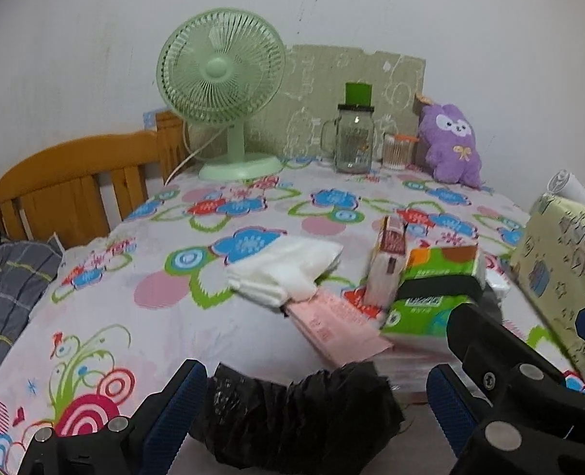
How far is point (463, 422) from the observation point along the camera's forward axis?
0.064 meters

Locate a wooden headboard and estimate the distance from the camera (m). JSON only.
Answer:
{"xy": [71, 181], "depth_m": 0.685}

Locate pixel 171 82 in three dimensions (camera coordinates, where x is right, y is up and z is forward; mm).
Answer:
(-207, 271, 431)

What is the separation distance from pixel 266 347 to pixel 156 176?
2.207 ft

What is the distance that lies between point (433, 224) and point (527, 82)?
66.2 centimetres

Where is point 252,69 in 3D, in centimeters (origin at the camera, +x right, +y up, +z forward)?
(-6.9, 27.5, 42.7)

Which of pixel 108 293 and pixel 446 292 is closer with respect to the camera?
pixel 446 292

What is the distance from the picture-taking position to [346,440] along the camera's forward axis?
0.101 m

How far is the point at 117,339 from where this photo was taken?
0.195 meters

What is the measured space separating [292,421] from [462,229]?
0.353 metres

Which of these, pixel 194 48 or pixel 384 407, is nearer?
pixel 384 407

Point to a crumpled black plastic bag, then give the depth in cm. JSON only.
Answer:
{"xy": [298, 420], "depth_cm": 11.1}

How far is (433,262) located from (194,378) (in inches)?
6.36

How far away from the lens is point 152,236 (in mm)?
347

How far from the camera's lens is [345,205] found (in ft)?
1.381

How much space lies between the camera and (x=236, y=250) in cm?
30.9

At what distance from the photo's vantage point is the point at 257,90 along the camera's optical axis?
0.455 metres

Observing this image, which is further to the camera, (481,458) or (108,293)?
(108,293)

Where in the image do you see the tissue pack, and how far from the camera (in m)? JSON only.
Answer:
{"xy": [438, 292], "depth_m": 0.163}

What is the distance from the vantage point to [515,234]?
355 mm
